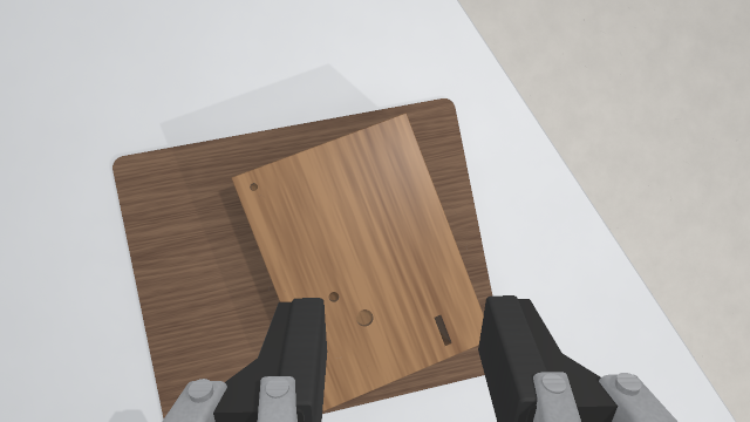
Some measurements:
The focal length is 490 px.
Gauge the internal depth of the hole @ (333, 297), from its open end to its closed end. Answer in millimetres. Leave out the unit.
7
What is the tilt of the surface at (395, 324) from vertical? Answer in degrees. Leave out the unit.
90
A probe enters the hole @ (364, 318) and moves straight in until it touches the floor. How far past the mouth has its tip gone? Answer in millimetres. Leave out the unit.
6
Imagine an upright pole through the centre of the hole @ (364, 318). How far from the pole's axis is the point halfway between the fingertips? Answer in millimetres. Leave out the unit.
43
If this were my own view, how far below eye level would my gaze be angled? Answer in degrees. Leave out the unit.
84
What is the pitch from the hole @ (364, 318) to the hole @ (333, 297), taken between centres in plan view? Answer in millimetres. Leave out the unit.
26
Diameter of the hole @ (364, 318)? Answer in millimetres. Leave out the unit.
12
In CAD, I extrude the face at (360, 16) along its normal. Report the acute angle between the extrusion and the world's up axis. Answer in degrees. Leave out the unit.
0
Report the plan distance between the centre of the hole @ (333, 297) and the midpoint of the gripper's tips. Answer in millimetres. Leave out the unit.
31
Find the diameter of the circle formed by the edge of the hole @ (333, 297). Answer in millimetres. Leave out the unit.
7
